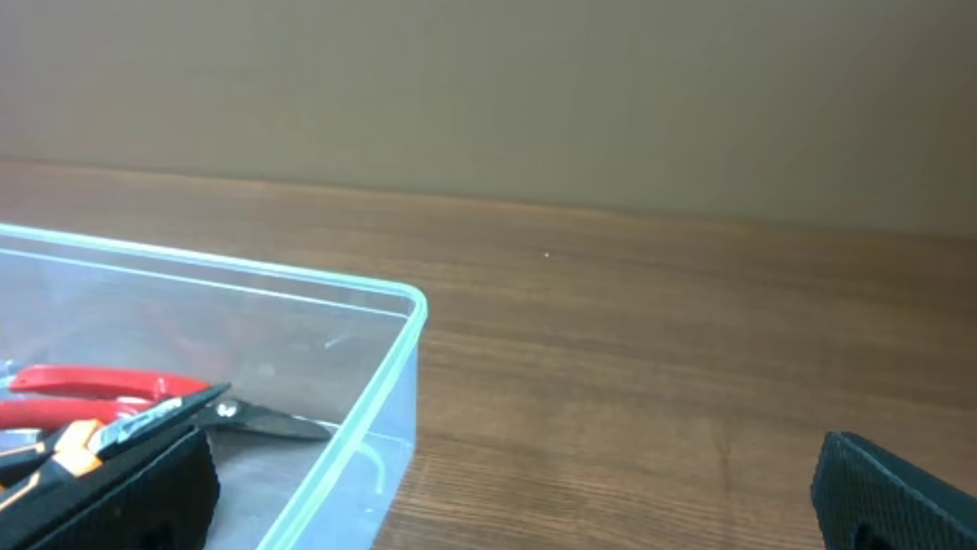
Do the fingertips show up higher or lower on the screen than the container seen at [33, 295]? The fingertips are lower in the picture.
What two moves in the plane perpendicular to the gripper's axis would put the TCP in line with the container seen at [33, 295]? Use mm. Move the gripper 293 mm to the left and 117 mm down.
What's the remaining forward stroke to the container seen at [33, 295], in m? Something like 0.247 m.
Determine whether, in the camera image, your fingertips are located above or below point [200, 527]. In the camera image, the fingertips are above point [200, 527].
